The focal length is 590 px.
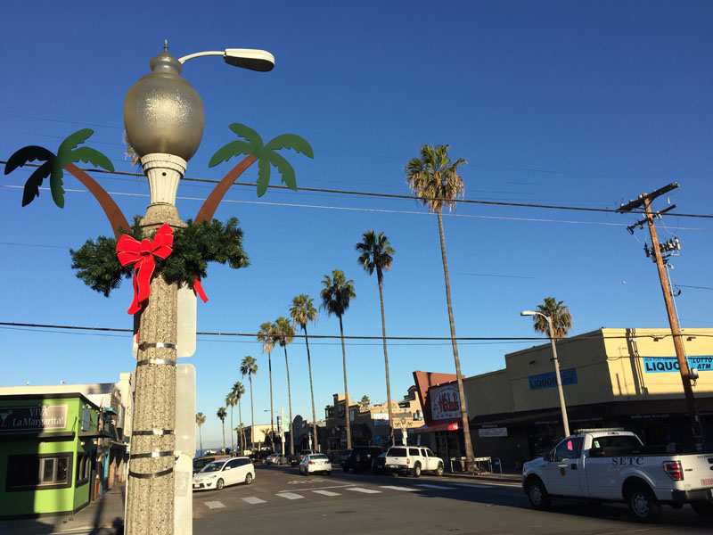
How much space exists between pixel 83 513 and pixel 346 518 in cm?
1289

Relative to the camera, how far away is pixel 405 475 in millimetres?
35562

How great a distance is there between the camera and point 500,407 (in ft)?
121

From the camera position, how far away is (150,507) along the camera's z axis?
13.1 feet

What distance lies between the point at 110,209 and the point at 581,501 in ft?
48.3

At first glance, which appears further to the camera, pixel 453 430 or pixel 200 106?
pixel 453 430

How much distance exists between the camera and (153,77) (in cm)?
481

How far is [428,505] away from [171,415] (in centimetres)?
1531

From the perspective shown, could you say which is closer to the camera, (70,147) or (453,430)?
(70,147)

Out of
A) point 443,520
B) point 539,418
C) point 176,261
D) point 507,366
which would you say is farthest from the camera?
point 507,366

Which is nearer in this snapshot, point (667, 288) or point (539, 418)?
point (667, 288)

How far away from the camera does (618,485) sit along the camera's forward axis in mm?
13055

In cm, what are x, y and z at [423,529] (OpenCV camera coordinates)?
(150, 583, 1308)

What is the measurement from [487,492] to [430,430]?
1938 cm

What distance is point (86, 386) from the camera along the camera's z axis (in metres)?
41.3

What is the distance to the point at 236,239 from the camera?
512 cm

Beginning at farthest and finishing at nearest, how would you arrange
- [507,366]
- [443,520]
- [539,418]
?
1. [507,366]
2. [539,418]
3. [443,520]

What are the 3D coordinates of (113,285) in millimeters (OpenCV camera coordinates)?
(-2094, 158, 5062)

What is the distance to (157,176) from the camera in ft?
15.8

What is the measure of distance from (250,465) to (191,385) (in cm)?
3230

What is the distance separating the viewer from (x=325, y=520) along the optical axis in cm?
1564

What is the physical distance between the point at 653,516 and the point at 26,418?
70.5 ft

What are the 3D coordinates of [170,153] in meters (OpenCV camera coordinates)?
(-1.53, -0.93, 4.82)
